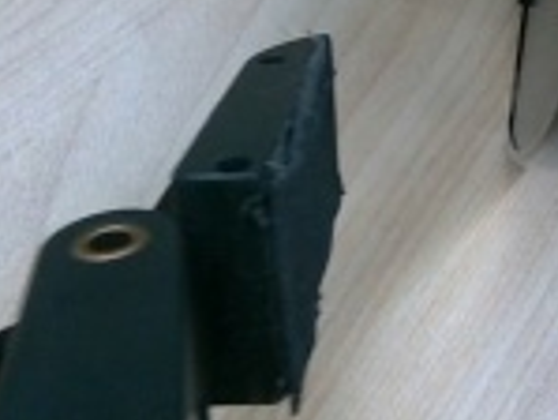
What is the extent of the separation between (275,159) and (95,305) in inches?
0.84

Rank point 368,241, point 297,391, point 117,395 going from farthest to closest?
point 368,241 > point 297,391 > point 117,395

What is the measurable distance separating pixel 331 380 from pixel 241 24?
0.294 ft

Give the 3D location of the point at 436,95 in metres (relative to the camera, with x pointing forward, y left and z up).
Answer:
(0.201, -0.040, 0.029)

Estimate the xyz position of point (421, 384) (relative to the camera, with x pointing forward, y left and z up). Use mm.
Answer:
(176, -31, -37)

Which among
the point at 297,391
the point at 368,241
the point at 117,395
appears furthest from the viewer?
the point at 368,241

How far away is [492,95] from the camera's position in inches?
7.96

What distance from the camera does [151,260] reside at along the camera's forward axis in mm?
76

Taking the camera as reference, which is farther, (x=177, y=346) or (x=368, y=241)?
(x=368, y=241)

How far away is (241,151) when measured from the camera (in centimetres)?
8.3

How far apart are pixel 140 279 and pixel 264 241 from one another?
0.012 metres

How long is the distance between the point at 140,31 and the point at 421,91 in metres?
0.070

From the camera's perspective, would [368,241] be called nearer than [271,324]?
No

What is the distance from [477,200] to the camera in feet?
0.629

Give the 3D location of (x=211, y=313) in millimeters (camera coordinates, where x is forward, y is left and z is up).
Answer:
(83, 6, -10)

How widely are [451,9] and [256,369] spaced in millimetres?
152

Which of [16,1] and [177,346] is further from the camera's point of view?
[16,1]

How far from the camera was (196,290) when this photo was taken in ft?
0.267

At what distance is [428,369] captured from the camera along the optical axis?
0.177m

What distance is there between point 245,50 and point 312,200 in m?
0.119

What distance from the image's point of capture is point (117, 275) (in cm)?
7.4

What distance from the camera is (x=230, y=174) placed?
0.079m

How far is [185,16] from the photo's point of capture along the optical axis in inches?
8.10
